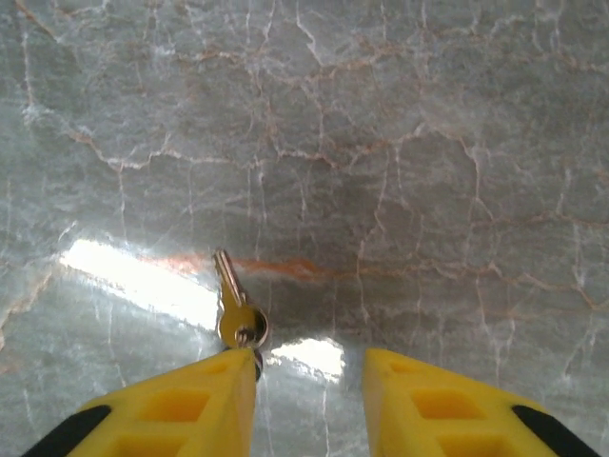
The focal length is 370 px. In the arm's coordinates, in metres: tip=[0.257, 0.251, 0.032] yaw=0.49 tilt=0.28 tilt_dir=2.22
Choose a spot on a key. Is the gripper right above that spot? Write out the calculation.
Key: at (233, 303)
Going straight down, the gripper lands at: (312, 334)
Error right in the picture: about -0.022 m
Error up in the picture: about 0.010 m
Picture right, in the arm's axes = (cos(yaw), sin(yaw)) = (cos(0.49), sin(0.49)) = (0.882, 0.471)
Picture up, in the arm's axes = (-sin(yaw), cos(yaw)) = (-0.471, 0.882)
Move = error right * picture right + error up * picture up = -0.022 * (0.882, 0.471) + 0.010 * (-0.471, 0.882) = (-0.024, -0.002) m
Goal = tip + move = (0.257, 0.251) + (-0.024, -0.002) = (0.233, 0.249) m
Length of the move = sqrt((-0.024)^2 + (-0.002)^2) = 0.024 m
Lined up (within 0.02 m)? 0.024 >= 0.02, so no
